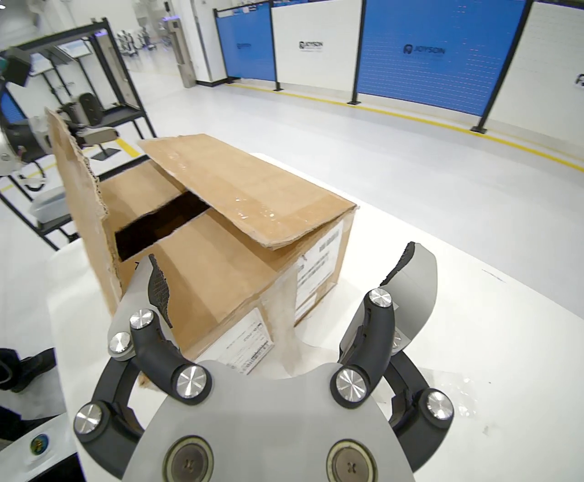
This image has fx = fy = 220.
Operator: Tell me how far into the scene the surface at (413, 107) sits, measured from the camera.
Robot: 2.41 m
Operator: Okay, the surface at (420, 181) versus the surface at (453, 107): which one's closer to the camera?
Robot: The surface at (420, 181)
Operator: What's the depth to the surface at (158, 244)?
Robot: 0.22 m
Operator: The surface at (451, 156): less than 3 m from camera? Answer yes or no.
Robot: Yes
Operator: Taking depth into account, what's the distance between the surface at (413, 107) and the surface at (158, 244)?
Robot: 3.15 m
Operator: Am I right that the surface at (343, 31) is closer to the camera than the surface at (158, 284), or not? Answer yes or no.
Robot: No
